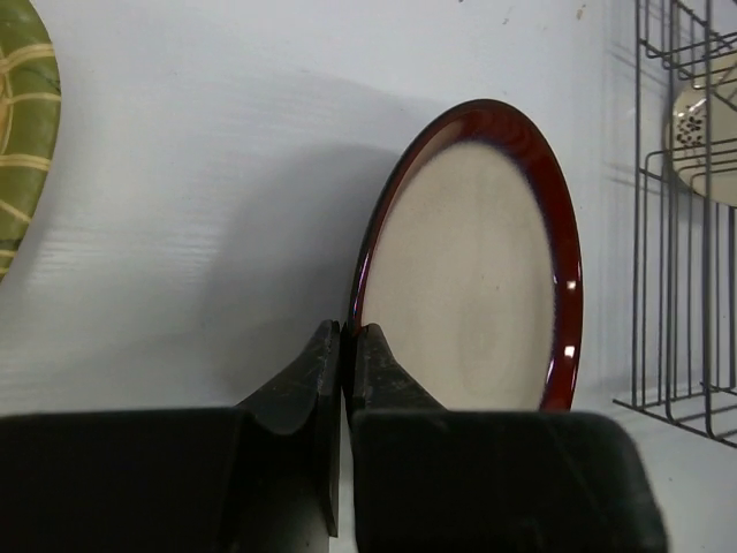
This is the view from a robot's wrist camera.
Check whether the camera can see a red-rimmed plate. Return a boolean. True
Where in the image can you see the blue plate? Not in this picture.
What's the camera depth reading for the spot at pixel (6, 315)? 0.154 metres.
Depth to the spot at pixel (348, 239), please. 0.231 metres.
